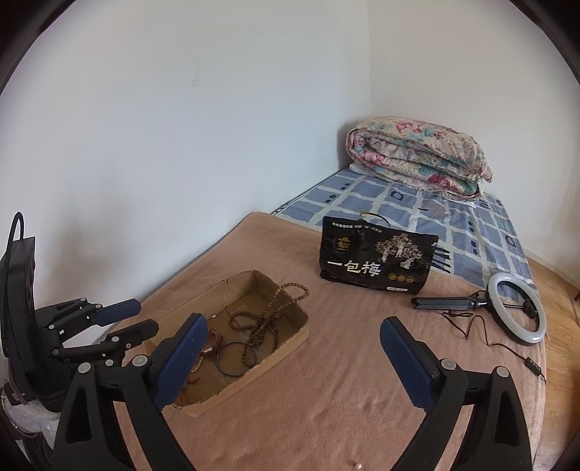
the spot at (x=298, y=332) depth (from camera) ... 32.1 centimetres.
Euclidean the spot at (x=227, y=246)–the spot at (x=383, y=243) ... 39.6 centimetres.
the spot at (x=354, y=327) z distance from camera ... 39.0 centimetres.
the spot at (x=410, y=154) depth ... 86.0 centimetres.
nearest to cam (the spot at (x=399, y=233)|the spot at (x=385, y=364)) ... The spot at (x=385, y=364).
